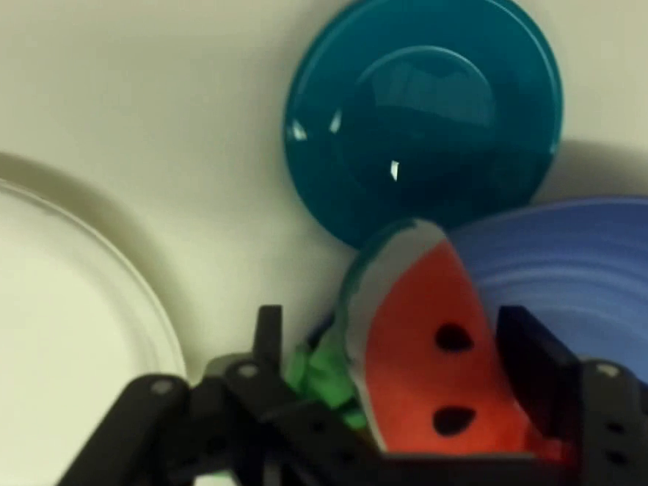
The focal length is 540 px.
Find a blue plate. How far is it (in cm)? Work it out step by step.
Pixel: (422, 114)
Edge pixels: (285, 139), (559, 84)
Size in pixels = √((559 − 285)² + (139 − 84)²) = 279 px
Actual size ≈ 9.8 cm
Distance from the camera = focal length × actual size / size in pixels = 540 × 9.8 / 279 = 19.0 cm
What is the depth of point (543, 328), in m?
0.14
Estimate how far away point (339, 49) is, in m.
0.19
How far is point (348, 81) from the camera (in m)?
0.19
